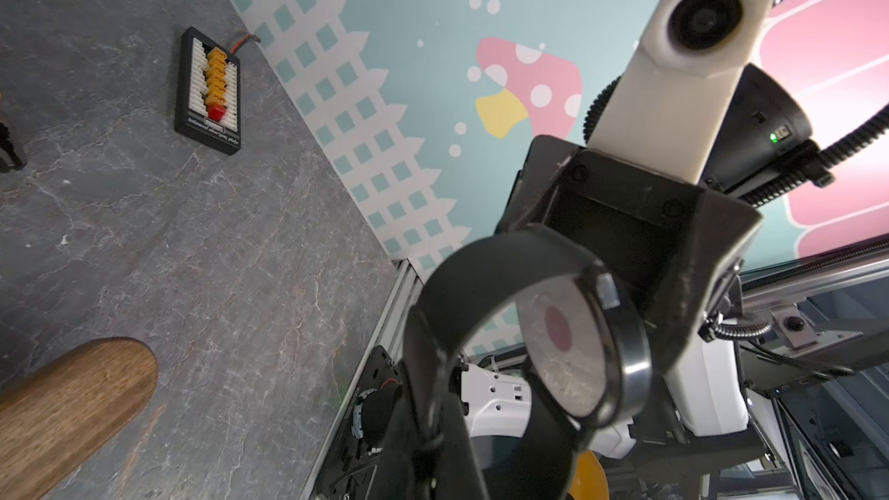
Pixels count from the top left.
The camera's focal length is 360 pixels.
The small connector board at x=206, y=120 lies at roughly 40.9 cm from the camera.
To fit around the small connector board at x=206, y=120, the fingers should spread 7.1 cm.
